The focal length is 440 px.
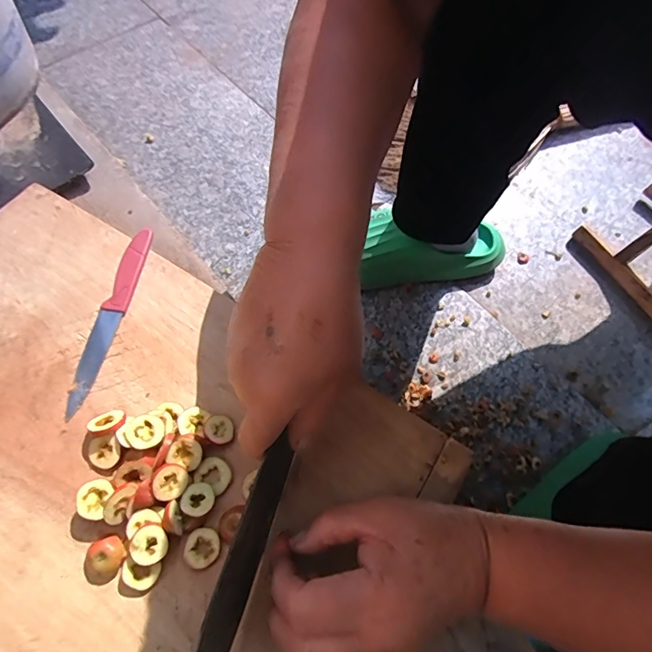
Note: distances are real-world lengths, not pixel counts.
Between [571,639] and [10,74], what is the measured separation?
684mm

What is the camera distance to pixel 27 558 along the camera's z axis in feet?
0.940

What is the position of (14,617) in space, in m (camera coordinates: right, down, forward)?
(-0.191, 0.179, 0.271)

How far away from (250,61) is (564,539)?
945 millimetres

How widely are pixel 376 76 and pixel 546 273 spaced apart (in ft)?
1.626

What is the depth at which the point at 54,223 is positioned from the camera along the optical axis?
40.7 centimetres

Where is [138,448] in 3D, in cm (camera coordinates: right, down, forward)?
(-12.9, 8.5, 30.6)

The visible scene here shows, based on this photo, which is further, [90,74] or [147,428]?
[90,74]

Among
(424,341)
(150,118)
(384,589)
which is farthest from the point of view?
(150,118)

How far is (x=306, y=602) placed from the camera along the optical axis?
0.231 meters

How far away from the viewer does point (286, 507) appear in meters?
0.310

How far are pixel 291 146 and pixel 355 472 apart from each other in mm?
225

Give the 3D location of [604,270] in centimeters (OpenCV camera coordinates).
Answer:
(42.3, -8.5, 67.4)

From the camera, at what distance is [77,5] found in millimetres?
923

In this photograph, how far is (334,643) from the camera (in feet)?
0.737

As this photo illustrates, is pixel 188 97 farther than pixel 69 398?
Yes

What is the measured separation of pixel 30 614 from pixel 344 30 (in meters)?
0.408

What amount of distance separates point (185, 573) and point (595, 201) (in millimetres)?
793

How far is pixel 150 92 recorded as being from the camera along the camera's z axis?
32.20 inches

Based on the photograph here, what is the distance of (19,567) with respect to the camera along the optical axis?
0.284 m

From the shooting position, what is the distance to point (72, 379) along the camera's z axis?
34.1 cm

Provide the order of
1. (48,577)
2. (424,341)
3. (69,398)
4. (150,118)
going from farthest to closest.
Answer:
1. (150,118)
2. (424,341)
3. (69,398)
4. (48,577)

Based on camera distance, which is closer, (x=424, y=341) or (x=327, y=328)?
(x=327, y=328)
